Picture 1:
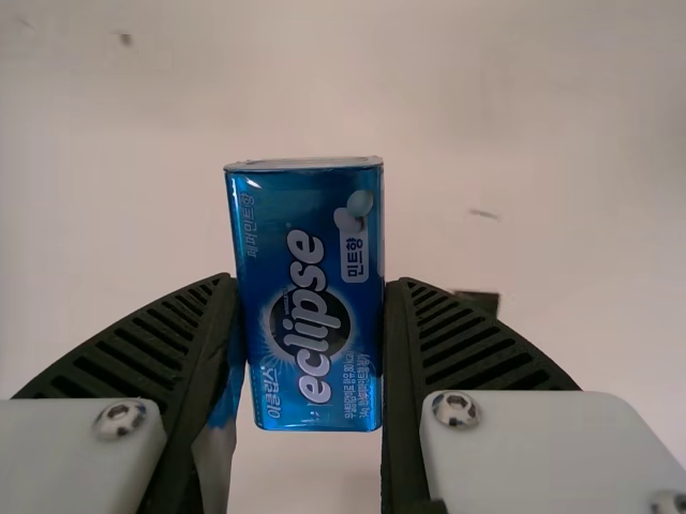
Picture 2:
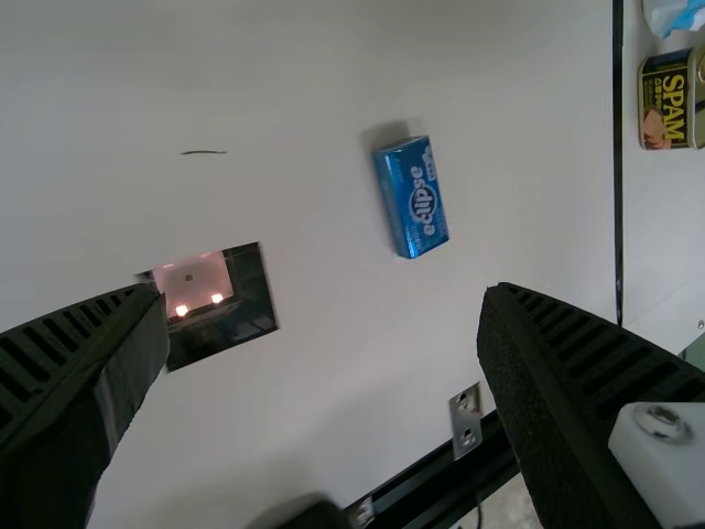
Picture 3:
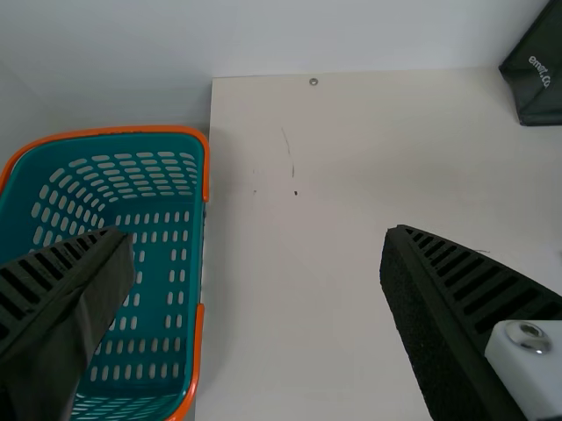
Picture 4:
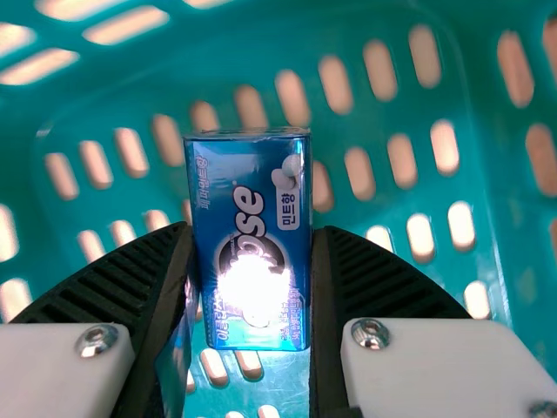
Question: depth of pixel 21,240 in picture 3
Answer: 44 cm

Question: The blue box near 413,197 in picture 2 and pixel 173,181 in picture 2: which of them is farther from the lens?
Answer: the blue box near 413,197 in picture 2

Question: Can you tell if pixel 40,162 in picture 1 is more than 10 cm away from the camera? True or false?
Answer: true

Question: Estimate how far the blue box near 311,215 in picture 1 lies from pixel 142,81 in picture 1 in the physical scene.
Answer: 21 cm

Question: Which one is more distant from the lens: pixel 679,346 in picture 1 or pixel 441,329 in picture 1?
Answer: pixel 679,346 in picture 1

